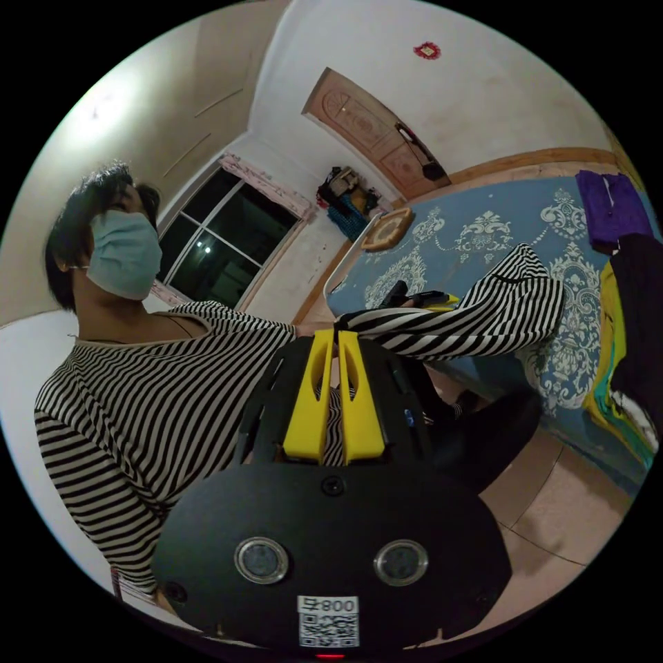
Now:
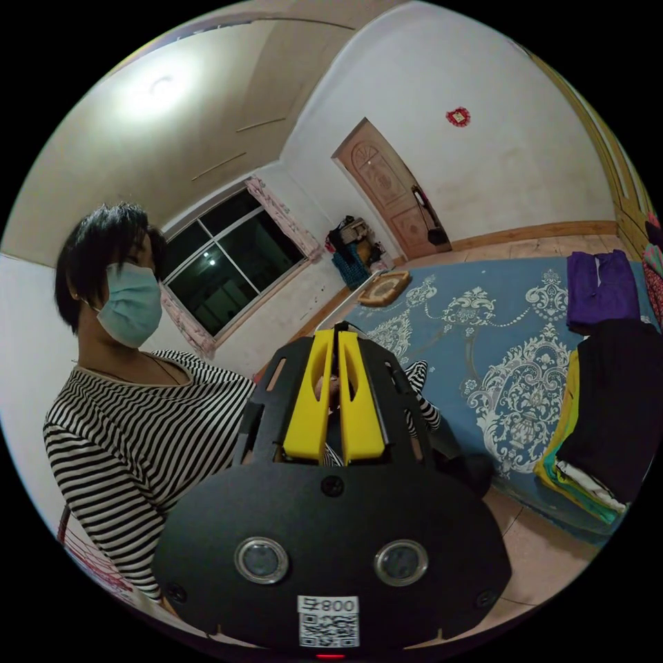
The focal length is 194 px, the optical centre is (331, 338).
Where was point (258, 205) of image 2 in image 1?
[238, 180]
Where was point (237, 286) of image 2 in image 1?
[238, 266]
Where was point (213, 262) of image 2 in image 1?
[208, 250]
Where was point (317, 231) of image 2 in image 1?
[305, 190]
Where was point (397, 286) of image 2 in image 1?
[401, 224]
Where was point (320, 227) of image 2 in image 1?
[307, 186]
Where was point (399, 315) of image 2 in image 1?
[409, 253]
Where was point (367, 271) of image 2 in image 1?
[366, 219]
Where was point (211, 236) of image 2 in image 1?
[199, 224]
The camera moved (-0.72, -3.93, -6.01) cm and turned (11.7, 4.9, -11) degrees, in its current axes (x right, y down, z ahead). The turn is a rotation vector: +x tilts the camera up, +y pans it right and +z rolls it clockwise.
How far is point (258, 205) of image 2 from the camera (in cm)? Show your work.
In image 1: (238, 180)
Lens distortion: too large to triangulate
Depth by eye ~ 360.4 cm
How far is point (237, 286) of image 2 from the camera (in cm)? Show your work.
In image 1: (238, 266)
Lens distortion: too large to triangulate
Depth by eye ~ 372.7 cm
